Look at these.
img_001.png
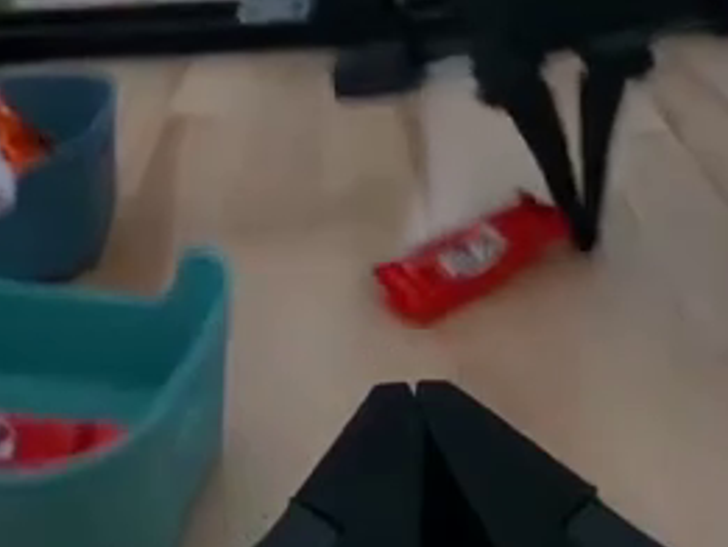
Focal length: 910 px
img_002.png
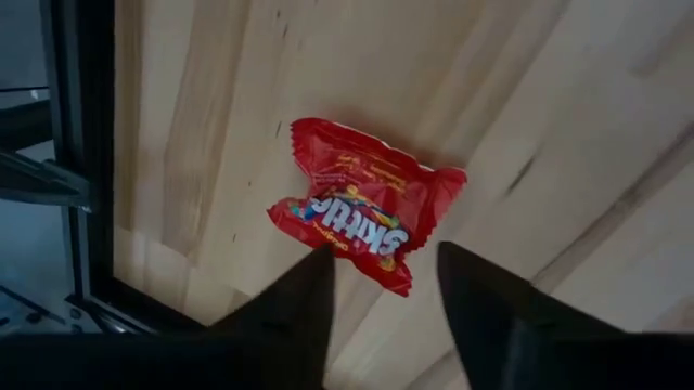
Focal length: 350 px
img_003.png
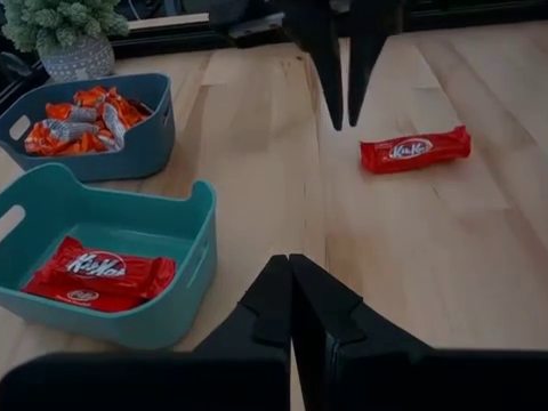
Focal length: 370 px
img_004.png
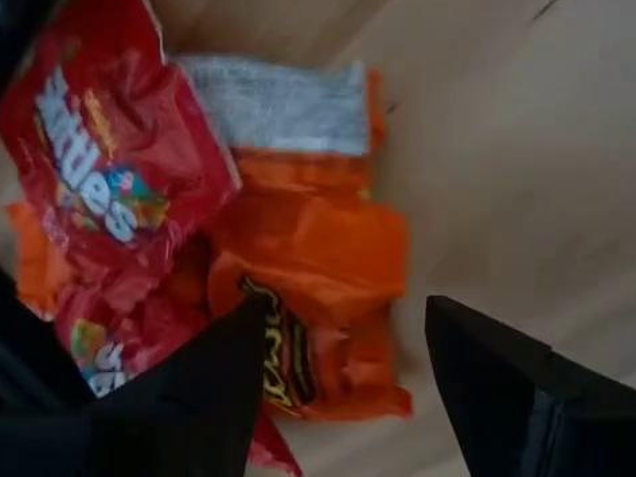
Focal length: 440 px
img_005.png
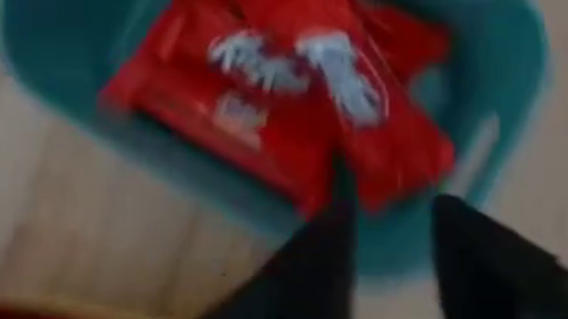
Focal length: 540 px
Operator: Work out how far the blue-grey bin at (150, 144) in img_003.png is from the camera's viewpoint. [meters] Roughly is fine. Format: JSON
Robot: {"answer_m": 0.32}
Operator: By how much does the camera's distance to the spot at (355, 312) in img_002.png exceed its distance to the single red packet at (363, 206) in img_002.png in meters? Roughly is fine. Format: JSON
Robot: {"answer_m": 0.06}
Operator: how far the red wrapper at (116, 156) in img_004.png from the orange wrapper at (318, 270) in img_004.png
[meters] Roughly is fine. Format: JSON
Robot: {"answer_m": 0.05}
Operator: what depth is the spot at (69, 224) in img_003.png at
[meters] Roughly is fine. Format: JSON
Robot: {"answer_m": 0.28}
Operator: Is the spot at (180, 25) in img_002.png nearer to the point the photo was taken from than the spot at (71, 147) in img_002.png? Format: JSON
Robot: {"answer": true}
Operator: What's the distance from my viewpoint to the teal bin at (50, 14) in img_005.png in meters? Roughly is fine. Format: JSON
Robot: {"answer_m": 0.18}
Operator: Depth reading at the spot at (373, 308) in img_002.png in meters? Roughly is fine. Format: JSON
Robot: {"answer_m": 0.21}
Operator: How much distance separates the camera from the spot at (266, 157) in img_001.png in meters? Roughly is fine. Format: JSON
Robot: {"answer_m": 0.47}
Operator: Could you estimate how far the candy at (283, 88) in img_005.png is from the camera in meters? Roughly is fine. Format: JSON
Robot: {"answer_m": 0.20}
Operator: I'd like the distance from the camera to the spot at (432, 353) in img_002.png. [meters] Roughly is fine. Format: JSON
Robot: {"answer_m": 0.21}
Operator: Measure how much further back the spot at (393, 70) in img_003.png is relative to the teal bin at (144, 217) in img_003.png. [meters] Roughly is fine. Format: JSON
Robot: {"answer_m": 0.18}
